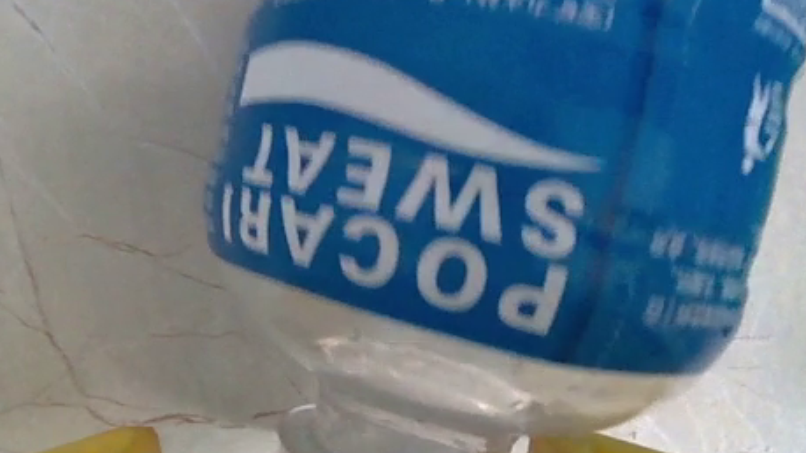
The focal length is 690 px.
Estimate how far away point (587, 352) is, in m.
0.060
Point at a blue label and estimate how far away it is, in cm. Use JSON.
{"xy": [532, 21], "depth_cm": 5.7}
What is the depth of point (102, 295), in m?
0.105
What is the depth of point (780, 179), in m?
0.145
